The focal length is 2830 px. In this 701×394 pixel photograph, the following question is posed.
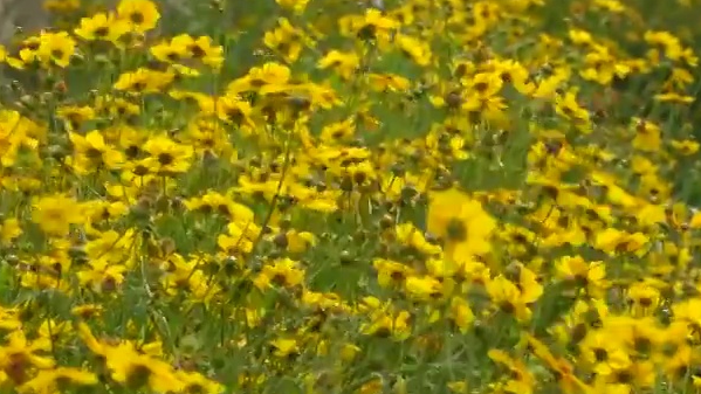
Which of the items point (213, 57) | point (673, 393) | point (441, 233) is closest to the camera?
point (441, 233)

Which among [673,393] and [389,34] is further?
[389,34]

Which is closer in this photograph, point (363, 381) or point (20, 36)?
point (363, 381)

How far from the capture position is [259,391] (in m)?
3.86

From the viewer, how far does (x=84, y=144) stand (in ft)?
13.8

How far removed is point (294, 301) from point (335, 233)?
93cm

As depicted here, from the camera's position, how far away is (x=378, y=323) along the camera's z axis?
3.95 m

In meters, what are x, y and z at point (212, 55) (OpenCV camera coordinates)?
(-0.23, -0.23, 4.68)

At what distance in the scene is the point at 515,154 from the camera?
604cm

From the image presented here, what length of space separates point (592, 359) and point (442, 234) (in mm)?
353

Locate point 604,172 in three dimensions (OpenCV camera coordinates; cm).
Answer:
(53, -5, 591)

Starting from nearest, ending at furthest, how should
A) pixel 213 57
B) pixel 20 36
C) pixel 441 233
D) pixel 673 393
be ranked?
pixel 441 233
pixel 673 393
pixel 213 57
pixel 20 36

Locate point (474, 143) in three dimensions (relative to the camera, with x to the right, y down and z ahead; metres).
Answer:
(0.24, -0.10, 5.44)

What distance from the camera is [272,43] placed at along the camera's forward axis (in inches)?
201

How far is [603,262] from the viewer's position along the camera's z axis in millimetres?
4545

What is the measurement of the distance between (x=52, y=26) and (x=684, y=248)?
4764mm

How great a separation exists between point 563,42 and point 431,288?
4475 mm

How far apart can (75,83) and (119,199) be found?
2.96m

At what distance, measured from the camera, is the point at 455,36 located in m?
7.13

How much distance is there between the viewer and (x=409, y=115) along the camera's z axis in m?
6.24

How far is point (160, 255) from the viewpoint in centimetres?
406

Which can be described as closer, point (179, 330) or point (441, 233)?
point (441, 233)

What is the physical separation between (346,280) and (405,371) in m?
0.45
